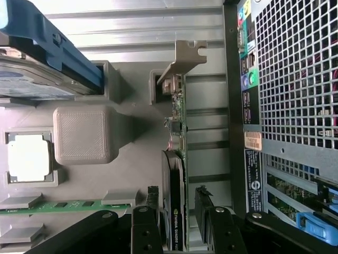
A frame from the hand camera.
<question>Which has the larger distance to the camera, the gpu located at column 178, row 133 or the hard drive located at column 31, row 79?</question>
<answer>Given the gpu located at column 178, row 133 and the hard drive located at column 31, row 79, the farther one from the lens is the gpu.</answer>
<question>Range to the spot at column 280, row 40?</question>
<answer>Seen from the camera, the spot at column 280, row 40 lies at a depth of 6.1 inches.</answer>
<question>What is the true 3D distance from the hard drive located at column 31, row 79 to the gpu located at column 178, row 133?</question>
<answer>In the real scene, the hard drive located at column 31, row 79 and the gpu located at column 178, row 133 are separated by 4.3 inches, point to point.</answer>
<question>Is the distance from the camera to the spot at column 56, row 147 smaller than the distance from the camera to the spot at column 21, row 138? Write 1 for yes and 0 for no.</question>
<answer>1</answer>
<question>closest to cam between the spot at column 60, row 54 and the spot at column 105, row 32?</question>
<answer>Looking at the spot at column 60, row 54 and the spot at column 105, row 32, what sits nearer the lens is the spot at column 60, row 54.</answer>
<question>Please tell me the depth of the spot at column 99, row 71 as seen from the camera.</question>
<answer>The estimated depth of the spot at column 99, row 71 from the camera is 7.6 inches.</answer>
